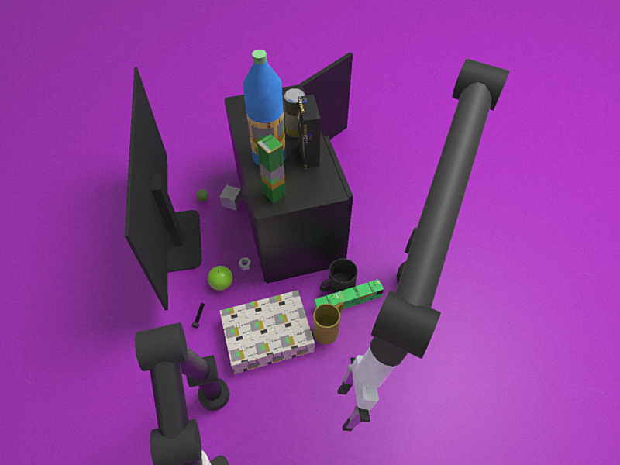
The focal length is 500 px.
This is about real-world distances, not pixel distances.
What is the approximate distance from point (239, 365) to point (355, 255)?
48.5 cm

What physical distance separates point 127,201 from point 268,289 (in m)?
0.515

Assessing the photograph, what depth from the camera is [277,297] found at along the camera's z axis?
1.357 metres

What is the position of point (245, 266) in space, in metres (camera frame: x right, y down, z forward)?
(-0.191, 0.100, 1.468)

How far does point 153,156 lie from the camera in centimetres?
139.9

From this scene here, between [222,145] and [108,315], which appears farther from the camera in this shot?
[222,145]

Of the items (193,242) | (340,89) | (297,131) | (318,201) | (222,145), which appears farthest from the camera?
(222,145)

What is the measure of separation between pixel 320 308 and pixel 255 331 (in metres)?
0.181

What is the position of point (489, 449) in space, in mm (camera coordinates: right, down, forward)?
(431, 522, 1191)

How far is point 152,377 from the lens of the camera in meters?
0.716

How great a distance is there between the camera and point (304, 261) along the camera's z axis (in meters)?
1.409

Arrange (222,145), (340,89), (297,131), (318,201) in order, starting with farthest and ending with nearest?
(222,145), (340,89), (297,131), (318,201)

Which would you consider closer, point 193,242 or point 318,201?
point 318,201

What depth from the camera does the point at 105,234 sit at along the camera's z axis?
5.102ft

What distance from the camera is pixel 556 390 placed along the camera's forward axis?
4.177 ft

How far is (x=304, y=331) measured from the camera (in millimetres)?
1301

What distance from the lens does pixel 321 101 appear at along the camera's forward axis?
160.1 cm

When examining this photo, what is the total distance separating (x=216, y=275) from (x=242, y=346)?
9.01 inches

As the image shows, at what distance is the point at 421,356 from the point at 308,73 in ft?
5.062

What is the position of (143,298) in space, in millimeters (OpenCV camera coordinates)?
(-478, 190, 1426)

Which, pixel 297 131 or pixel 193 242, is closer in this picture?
pixel 297 131

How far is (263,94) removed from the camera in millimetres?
1096

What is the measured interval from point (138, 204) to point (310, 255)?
0.484 meters
